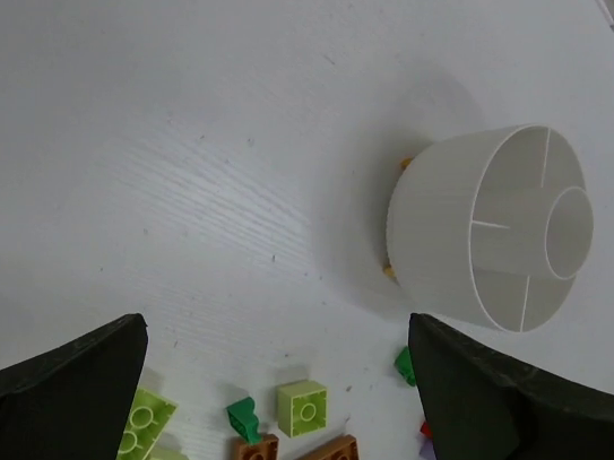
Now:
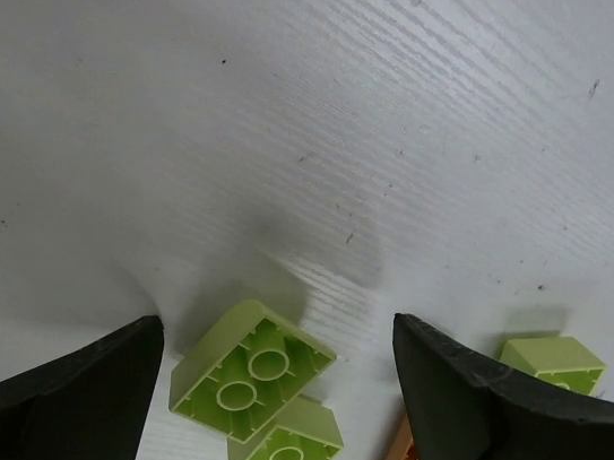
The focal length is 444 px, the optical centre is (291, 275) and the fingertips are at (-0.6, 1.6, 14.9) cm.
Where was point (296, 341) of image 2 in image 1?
[155, 399]
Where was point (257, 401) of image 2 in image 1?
[137, 445]
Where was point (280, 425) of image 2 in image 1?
[154, 458]
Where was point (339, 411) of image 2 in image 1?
[191, 456]
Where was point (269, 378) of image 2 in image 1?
[142, 426]
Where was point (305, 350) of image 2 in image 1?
[161, 405]
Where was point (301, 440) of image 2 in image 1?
out of view
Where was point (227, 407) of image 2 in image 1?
[120, 449]
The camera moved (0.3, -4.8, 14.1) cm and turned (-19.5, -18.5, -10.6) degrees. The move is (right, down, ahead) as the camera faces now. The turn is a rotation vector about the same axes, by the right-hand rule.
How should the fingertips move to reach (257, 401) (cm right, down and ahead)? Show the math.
In image 1: (137, 445)
Lens distortion: small
With the camera's turn undone = (137, 445) rotated by (19.5, 18.5, 10.6) degrees = (279, 266)
Disparity in y = 266 − 401 = -135 px
Pixels from centre = 266 − 275 = -9 px
Depth = (focal length × move down − pixels from centre × move ahead) ÷ disparity = (444 × (-4.8) − (-9) × 14.1) ÷ (-135) = (-2131.2 − (-126.9)) ÷ (-135) = -2004.3 ÷ (-135) = 14.8 cm
Right of the camera = (x − centre x) × depth ÷ focal length = (257 − 291) × 14.8 ÷ 444 = -1.1 cm
Down from the camera = (y − centre y) × depth ÷ focal length = (401 − 275) × 14.8 ÷ 444 = 4.2 cm
From the fingertips = (right, down, depth) − fingertips = (-1.1, 4.2, 14.8) − (-0.6, 1.6, 14.9) = (-0.5, 2.6, -0.1) cm
Is that point where the fingertips would close? maybe
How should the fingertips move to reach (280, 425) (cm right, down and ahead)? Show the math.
In image 1: (154, 458)
Lens distortion: small
With the camera's turn undone = (154, 458) rotated by (19.5, 18.5, 10.6) degrees = (292, 280)
Disparity in y = 280 − 425 = -145 px
Pixels from centre = 280 − 275 = 5 px
Depth = (focal length × move down − pixels from centre × move ahead) ÷ disparity = (444 × (-4.8) − 5 × 14.1) ÷ (-145) = (-2131.2 − 70.5) ÷ (-145) = -2201.7 ÷ (-145) = 15.2 cm
Right of the camera = (x − centre x) × depth ÷ focal length = (280 − 291) × 15.2 ÷ 444 = -0.4 cm
Down from the camera = (y − centre y) × depth ÷ focal length = (425 − 275) × 15.2 ÷ 444 = 5.1 cm
From the fingertips = (right, down, depth) − fingertips = (-0.4, 5.1, 15.2) − (-0.6, 1.6, 14.9) = (0.2, 3.5, 0.3) cm
Is that point where the fingertips would close? no
